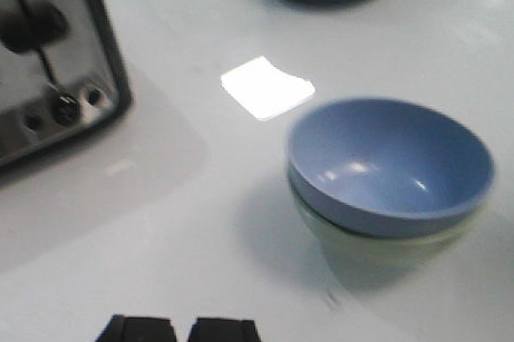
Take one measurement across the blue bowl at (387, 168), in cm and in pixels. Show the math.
Real size: about 12.9 cm
Opposite edges: (290, 168), (493, 168)
Size in pixels = 493 - 290 = 203 px
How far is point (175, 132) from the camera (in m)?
0.533
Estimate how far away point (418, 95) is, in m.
0.523
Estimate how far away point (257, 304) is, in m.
0.389
